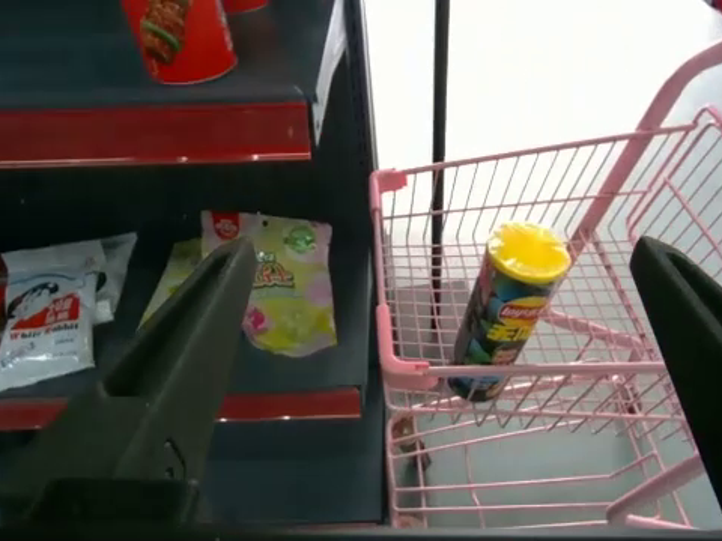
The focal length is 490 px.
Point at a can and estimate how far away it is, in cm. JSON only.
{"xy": [179, 27], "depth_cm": 33.6}
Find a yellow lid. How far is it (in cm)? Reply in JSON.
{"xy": [527, 248], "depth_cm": 41.0}
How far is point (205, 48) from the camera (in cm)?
35.1
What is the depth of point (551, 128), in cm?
218.2
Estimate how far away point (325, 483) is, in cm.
96.5
